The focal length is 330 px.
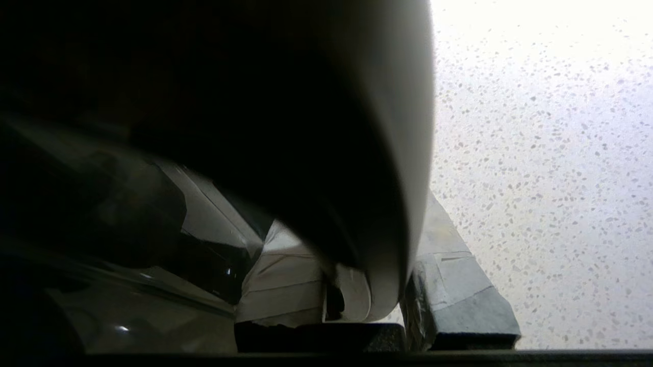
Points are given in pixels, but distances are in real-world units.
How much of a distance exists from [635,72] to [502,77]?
10.2 centimetres

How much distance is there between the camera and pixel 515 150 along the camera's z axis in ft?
0.839

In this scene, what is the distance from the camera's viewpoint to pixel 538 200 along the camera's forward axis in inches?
9.36

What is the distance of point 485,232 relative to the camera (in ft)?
0.765

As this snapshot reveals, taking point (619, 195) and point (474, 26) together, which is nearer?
point (619, 195)

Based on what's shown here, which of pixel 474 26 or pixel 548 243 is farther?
pixel 474 26

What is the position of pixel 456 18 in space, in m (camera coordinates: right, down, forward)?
(0.125, -0.163, 0.317)

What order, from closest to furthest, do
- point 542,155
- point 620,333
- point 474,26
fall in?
1. point 620,333
2. point 542,155
3. point 474,26

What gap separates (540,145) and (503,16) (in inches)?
5.61

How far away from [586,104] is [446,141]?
11.7 centimetres

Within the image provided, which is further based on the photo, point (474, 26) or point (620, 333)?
point (474, 26)

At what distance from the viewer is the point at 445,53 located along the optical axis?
0.302m

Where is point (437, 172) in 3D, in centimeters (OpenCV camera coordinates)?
(8.6, -1.0, 25.7)

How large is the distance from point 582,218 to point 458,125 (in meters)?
0.111

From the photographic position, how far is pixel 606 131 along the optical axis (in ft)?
0.823

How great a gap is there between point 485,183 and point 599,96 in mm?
125

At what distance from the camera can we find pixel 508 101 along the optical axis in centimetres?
27.3

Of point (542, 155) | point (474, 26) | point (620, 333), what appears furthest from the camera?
point (474, 26)

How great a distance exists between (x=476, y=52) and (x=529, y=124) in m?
0.085

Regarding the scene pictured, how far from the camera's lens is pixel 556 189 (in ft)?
0.783

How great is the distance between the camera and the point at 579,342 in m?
0.201

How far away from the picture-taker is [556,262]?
8.65 inches

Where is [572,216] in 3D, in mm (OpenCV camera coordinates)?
(173, 22, 230)
